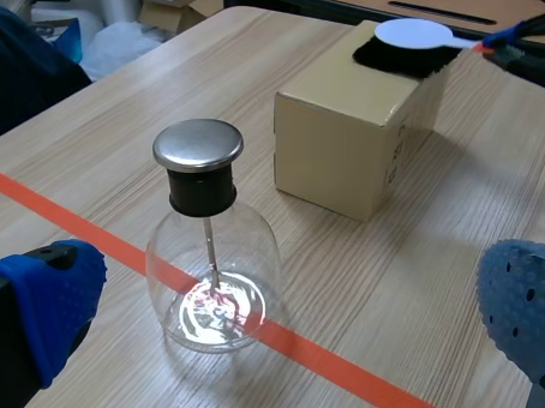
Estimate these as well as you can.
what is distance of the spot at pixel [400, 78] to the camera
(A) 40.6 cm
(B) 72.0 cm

(A)

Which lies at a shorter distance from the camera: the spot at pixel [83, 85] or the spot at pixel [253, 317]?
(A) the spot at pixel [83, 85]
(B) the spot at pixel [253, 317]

(B)

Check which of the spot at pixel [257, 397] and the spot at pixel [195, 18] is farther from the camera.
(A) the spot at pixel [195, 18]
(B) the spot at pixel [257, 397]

(A)

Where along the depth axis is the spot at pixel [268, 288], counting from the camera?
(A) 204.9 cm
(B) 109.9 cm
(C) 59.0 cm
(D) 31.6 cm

(D)

